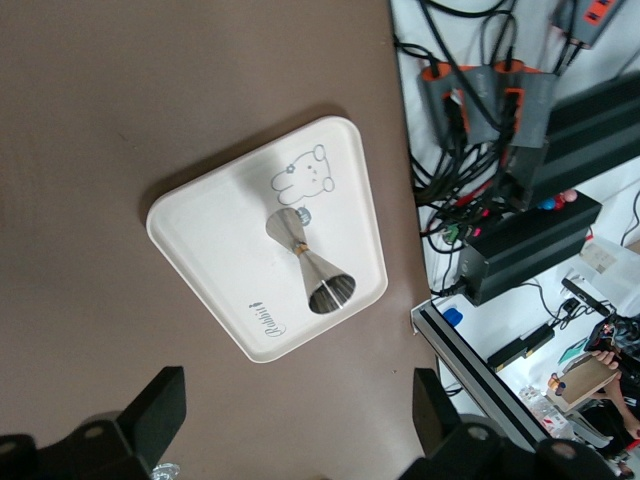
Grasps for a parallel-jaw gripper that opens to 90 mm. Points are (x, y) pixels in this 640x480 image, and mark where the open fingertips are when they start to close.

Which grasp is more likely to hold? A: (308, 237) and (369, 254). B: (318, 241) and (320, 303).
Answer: B

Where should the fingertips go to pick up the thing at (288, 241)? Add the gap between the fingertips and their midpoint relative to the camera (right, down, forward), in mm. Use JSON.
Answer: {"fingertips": [[288, 295], [349, 254]], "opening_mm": 68, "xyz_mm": [-4, 28, 360]}

